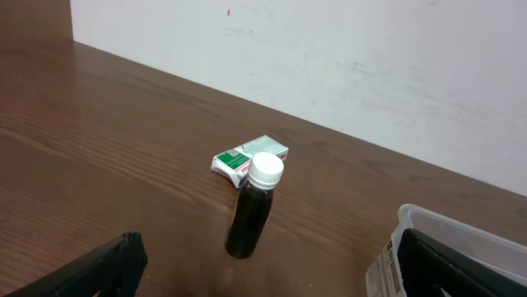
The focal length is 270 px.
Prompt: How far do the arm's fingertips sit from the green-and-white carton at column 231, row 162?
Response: 10.6 inches

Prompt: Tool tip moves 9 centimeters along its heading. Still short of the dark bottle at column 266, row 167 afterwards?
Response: yes

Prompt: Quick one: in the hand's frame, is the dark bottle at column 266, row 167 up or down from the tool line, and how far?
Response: down 1.7 inches

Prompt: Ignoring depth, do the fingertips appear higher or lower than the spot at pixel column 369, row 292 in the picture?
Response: higher

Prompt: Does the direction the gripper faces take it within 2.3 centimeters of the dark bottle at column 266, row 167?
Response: no

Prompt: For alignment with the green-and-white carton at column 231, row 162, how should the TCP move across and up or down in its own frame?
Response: left 1.8 inches, down 4.0 inches

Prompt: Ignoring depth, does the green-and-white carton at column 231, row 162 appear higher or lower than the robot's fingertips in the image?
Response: higher

